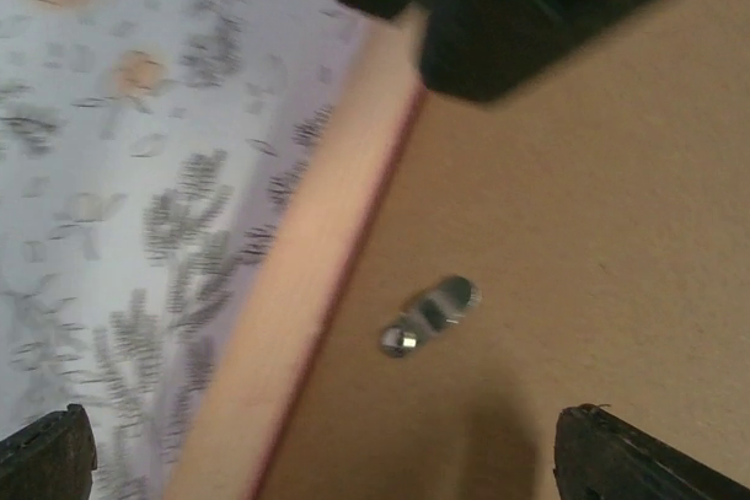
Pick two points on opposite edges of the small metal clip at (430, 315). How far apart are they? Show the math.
True size: about 2.3 cm
Endpoints: (384, 350), (473, 284)
Size in the image = sqrt((473 - 384)^2 + (350 - 284)^2) = 111 px
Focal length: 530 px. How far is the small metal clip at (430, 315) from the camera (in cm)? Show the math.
Depth = focal length * true size / size in the image = 530 * 2.3 / 111 = 11.0 cm
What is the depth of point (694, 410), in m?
0.103
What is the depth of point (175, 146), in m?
0.143
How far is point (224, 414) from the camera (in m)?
0.107
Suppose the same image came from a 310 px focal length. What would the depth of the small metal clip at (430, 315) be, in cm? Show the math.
Depth = focal length * true size / size in the image = 310 * 2.3 / 111 = 6.4 cm
